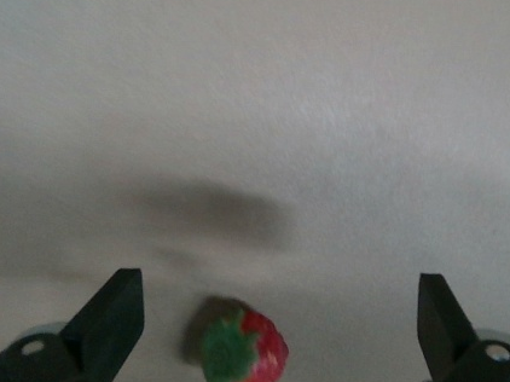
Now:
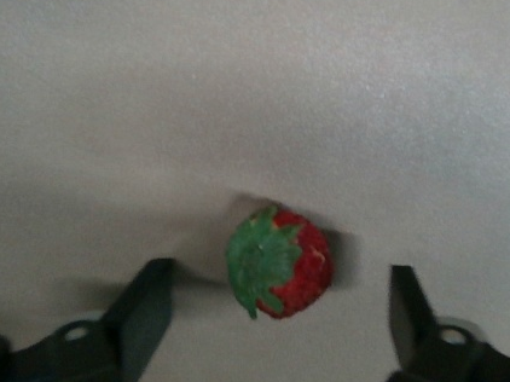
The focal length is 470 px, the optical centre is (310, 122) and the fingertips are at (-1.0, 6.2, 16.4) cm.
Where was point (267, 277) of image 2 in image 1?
[230, 374]
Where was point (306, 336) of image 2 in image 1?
out of view
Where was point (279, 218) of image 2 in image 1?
[245, 324]
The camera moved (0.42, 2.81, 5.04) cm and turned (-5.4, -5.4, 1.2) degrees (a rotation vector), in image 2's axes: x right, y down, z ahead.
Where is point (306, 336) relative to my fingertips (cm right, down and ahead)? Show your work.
Same point in image 1: out of view, so can't triangulate
Depth ≈ 16.3 cm
Right of the camera = (x - centre x) · depth / focal length = (306 - 310) · 16.3 / 470 = -0.1 cm
Down from the camera = (y - centre y) · depth / focal length = (336 - 122) · 16.3 / 470 = 7.4 cm
From the fingertips = (right, down, depth) - fingertips = (-0.1, 7.4, 16.3) - (-1.0, 6.2, 16.4) = (0.9, 1.2, -0.1) cm
Between the fingers? maybe
